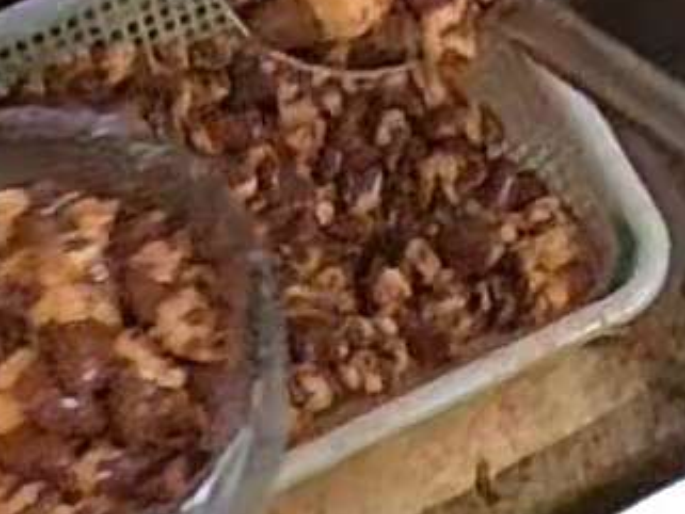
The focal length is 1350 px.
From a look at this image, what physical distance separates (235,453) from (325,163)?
16.33 inches

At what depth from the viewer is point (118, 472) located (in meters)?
0.453

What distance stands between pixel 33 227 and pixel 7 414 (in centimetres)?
8.1

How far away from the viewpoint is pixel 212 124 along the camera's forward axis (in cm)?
77.8

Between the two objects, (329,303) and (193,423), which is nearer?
(193,423)

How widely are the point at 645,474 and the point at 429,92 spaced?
0.253m

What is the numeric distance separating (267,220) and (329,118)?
6.9 cm

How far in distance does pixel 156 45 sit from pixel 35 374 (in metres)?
0.349

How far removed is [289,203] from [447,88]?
11.1 centimetres

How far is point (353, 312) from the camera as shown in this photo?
2.511ft

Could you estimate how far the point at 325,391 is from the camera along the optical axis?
71.0 centimetres

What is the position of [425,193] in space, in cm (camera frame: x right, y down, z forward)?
(4.6, -3.6, 77.8)

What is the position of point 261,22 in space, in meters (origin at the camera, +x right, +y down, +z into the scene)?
(-0.029, -0.082, 0.478)

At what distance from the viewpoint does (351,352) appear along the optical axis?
0.728 m

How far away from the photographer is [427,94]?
0.785 metres

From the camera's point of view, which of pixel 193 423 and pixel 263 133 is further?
pixel 263 133

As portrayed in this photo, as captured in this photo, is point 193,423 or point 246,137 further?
point 246,137

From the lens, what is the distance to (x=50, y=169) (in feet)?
1.588

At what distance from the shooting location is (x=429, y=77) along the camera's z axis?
0.783 meters

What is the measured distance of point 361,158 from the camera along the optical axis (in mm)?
806

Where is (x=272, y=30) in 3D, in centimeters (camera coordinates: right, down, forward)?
(-2.5, -7.8, 47.7)
